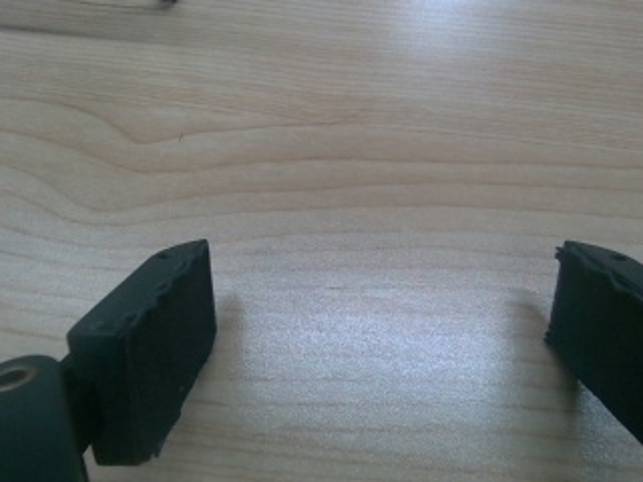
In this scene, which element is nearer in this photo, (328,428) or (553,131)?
(328,428)

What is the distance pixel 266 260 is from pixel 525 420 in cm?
7.1

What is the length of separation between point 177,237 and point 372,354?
6.0cm

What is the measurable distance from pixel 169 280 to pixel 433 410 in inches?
2.44

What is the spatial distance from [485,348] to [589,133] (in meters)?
0.080

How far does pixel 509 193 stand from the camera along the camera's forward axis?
0.397ft

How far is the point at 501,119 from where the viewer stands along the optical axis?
134 millimetres

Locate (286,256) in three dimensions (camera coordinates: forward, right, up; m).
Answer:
(0.115, -0.009, -0.004)

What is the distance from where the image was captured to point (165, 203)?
124 millimetres

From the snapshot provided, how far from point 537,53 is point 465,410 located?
0.409ft

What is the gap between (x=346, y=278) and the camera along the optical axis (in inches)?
4.37

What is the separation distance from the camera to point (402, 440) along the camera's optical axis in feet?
0.302

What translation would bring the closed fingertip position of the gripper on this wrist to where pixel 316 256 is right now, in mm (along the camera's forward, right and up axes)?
(2, -16, 2)

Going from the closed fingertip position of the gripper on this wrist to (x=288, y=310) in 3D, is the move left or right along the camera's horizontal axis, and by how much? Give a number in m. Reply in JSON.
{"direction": "left", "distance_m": 0.023}

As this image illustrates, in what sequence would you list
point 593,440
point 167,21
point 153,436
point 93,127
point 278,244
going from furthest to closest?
point 167,21, point 93,127, point 278,244, point 593,440, point 153,436

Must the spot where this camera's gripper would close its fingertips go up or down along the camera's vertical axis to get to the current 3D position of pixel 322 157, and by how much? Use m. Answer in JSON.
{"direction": "up", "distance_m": 0.031}

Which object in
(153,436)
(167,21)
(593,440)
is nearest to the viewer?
(153,436)

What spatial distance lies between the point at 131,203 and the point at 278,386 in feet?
0.217

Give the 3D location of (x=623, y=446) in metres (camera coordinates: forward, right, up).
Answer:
(0.089, 0.064, -0.044)

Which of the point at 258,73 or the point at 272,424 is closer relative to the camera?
the point at 272,424

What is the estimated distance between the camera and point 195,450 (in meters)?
0.093

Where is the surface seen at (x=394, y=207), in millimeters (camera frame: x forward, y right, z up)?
(120, 20, 9)

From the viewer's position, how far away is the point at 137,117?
0.140 meters

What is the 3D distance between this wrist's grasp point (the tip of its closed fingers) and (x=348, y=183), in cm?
2.7

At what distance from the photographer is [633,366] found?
0.066m

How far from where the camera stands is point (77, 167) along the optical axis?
0.431ft
